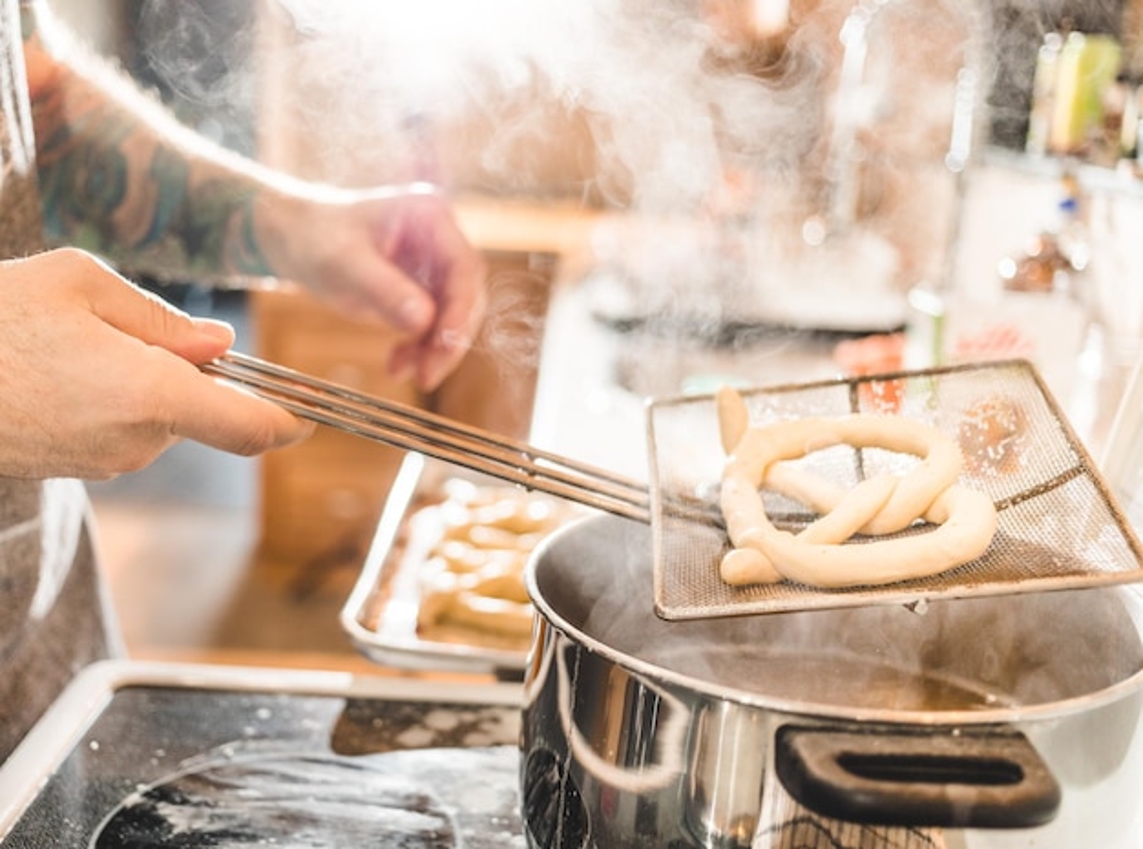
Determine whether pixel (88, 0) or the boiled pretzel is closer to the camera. The boiled pretzel.
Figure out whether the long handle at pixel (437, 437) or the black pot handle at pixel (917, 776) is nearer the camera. The black pot handle.
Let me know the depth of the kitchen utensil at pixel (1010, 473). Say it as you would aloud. Seventy-eight centimetres.
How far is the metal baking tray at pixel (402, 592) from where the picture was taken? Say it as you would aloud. One hundred fourteen centimetres.
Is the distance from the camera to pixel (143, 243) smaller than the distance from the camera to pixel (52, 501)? No.
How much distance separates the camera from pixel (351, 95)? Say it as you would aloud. One hundred seventeen centimetres.
